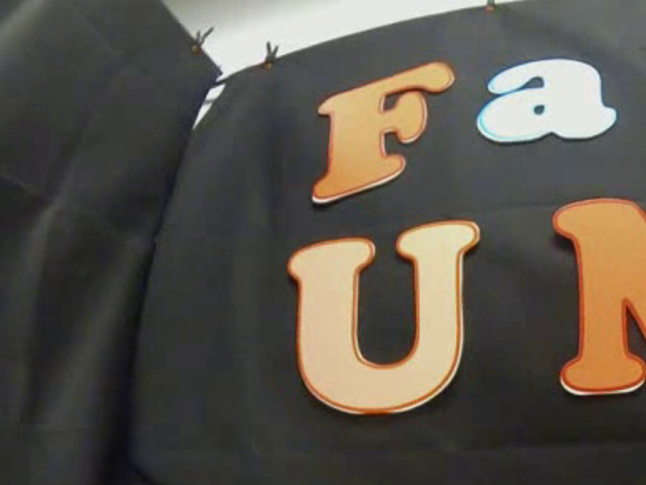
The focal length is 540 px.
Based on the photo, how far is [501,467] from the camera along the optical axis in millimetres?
608

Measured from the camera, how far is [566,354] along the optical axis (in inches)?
24.91

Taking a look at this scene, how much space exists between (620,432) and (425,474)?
0.28 metres

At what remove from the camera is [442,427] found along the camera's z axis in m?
0.67

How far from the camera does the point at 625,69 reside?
87.6cm

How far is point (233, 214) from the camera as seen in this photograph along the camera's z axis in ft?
3.58

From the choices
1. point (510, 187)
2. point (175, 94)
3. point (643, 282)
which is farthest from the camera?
point (175, 94)

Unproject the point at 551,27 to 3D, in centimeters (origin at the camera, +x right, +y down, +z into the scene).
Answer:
(42.3, -56.9, 103.0)

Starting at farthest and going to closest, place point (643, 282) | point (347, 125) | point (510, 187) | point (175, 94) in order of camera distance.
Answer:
point (175, 94) > point (347, 125) > point (510, 187) > point (643, 282)

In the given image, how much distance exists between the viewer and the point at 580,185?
0.77 m

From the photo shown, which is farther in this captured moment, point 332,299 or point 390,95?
point 390,95

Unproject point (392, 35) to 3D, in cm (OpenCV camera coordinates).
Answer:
(11.0, -58.8, 125.1)

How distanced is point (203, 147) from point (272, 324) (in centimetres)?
62.6

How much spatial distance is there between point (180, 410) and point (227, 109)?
2.834 ft

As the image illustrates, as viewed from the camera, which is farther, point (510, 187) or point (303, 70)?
point (303, 70)

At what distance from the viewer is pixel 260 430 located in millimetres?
808

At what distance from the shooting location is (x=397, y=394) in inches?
28.39

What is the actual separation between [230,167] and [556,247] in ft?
2.46

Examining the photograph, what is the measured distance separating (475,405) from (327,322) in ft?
0.94

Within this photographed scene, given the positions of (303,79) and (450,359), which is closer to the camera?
(450,359)

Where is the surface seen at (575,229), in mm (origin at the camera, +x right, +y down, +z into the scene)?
(358, -33, 714)

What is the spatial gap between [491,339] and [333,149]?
0.58 m

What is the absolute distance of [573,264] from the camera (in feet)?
2.27
